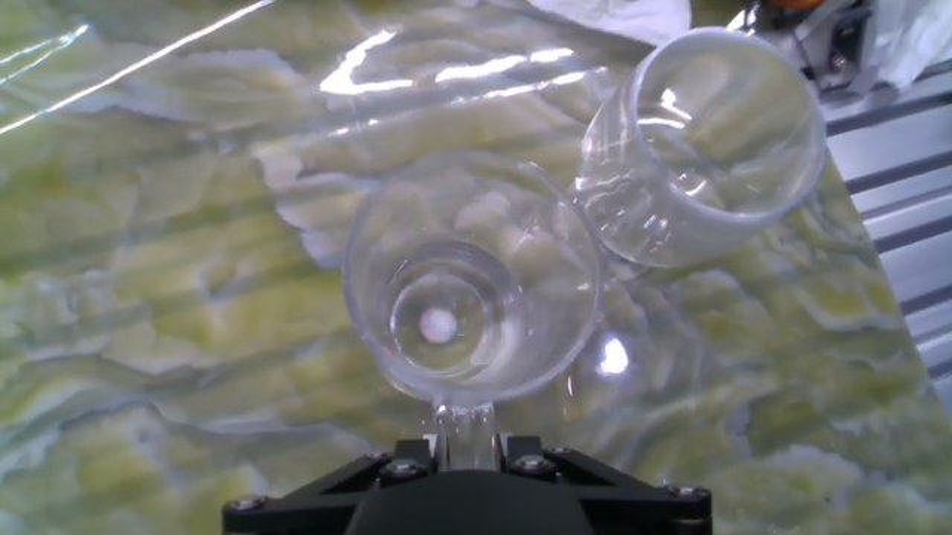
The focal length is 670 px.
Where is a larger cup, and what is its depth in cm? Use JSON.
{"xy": [705, 141], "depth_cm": 34.0}
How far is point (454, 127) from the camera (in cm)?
38.3
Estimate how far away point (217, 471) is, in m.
0.32
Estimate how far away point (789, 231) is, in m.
0.40
